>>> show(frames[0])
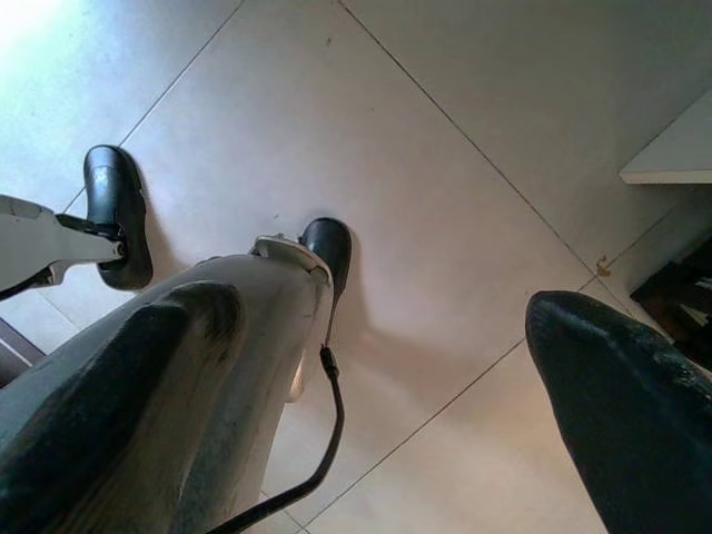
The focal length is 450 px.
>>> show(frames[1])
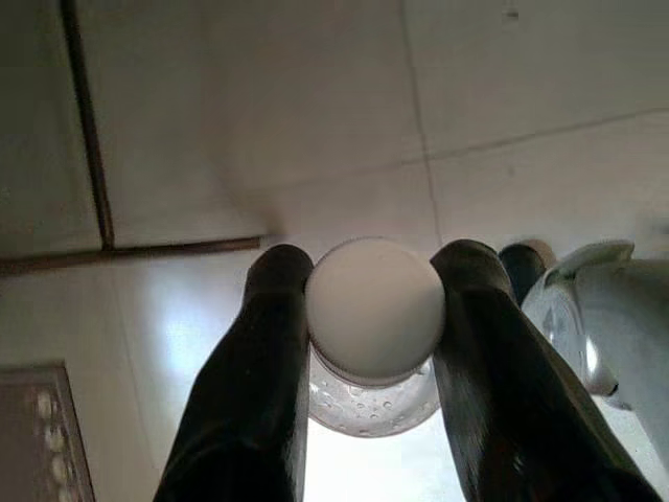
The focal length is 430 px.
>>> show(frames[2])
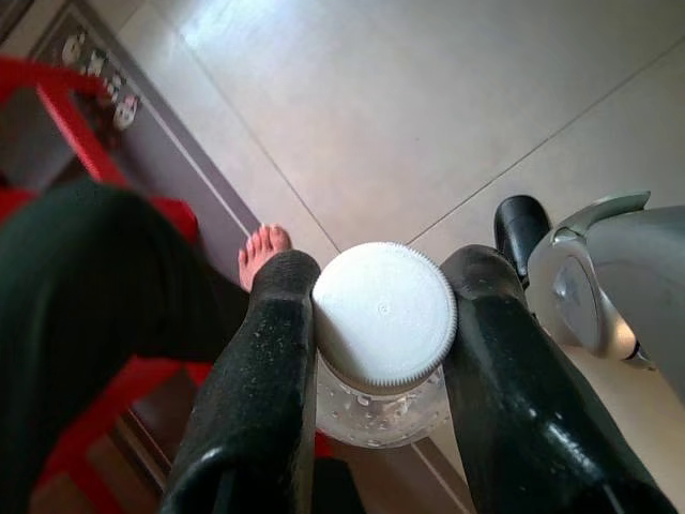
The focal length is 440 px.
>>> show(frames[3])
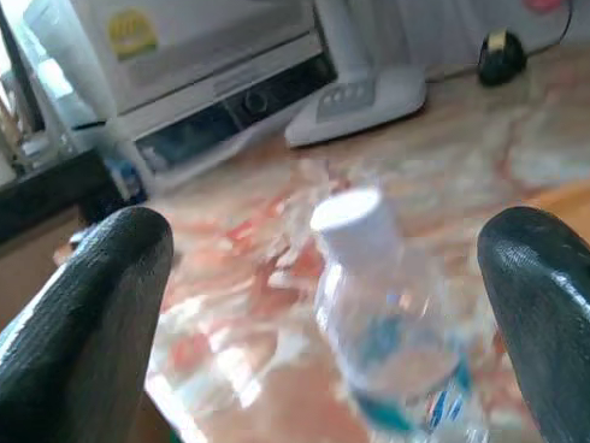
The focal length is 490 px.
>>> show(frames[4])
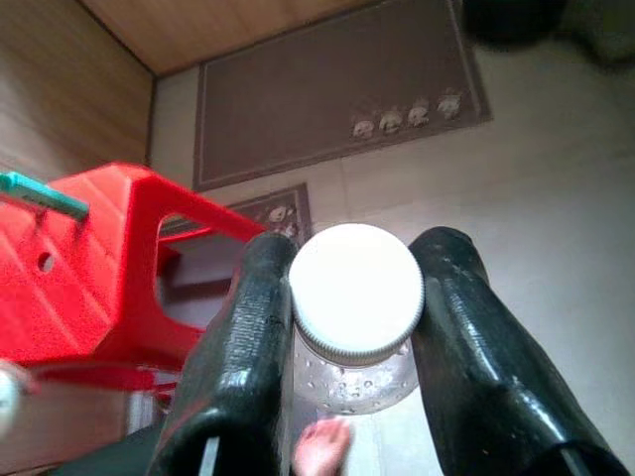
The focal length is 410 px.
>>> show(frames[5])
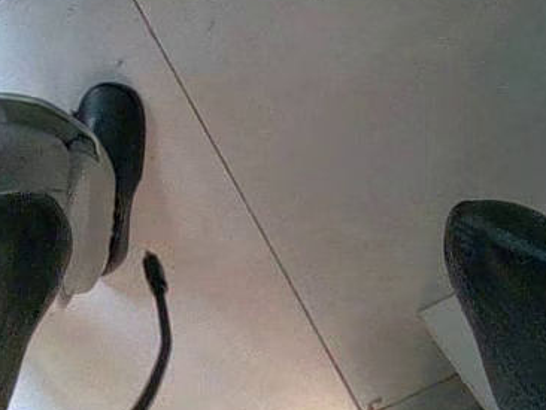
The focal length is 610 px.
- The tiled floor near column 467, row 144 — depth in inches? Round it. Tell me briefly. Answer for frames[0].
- I'd estimate 23 in.
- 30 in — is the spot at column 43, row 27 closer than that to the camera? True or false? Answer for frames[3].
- False
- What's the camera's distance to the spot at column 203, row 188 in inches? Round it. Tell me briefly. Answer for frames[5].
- Estimated at 24 in.
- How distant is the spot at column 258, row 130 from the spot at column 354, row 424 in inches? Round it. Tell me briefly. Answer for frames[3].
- Straight line: 36 in.
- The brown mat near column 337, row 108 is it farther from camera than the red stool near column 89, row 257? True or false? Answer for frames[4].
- True
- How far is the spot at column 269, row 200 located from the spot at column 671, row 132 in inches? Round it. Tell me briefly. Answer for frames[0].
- Around 20 in.
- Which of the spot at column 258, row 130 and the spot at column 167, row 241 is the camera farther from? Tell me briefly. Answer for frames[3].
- The spot at column 258, row 130, by depth.
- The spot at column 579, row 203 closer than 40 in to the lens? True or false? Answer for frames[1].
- True
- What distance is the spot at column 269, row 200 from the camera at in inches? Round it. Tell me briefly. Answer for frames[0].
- 24 in from the camera.
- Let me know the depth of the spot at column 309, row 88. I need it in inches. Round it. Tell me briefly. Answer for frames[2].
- 26 in, roughly.
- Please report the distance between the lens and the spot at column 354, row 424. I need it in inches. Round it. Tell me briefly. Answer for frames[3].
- 11 in.
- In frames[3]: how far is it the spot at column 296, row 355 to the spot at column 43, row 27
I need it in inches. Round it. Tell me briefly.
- Close to 42 in.
